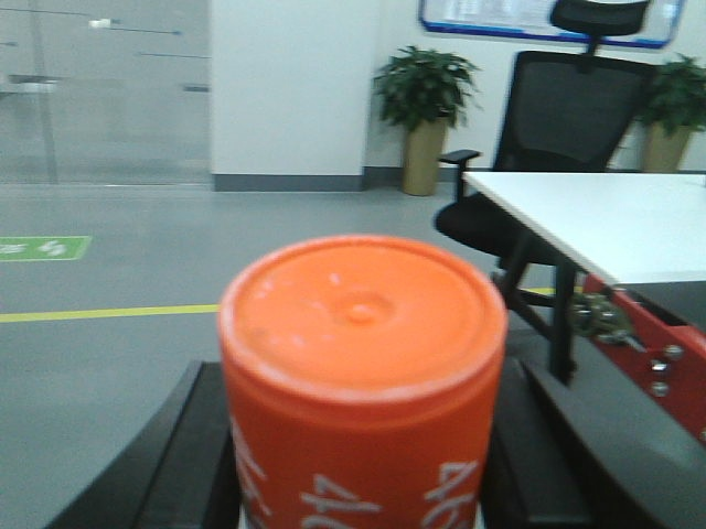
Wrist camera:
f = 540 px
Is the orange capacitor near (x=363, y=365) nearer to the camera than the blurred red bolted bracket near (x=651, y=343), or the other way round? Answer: orange capacitor
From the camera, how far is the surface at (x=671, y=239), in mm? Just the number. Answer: 1090
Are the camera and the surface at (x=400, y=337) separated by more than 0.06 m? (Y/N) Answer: Y.
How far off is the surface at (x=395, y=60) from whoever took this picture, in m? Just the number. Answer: 3.557
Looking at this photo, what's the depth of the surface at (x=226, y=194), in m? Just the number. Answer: 3.437
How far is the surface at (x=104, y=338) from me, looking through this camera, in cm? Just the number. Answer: 189.0
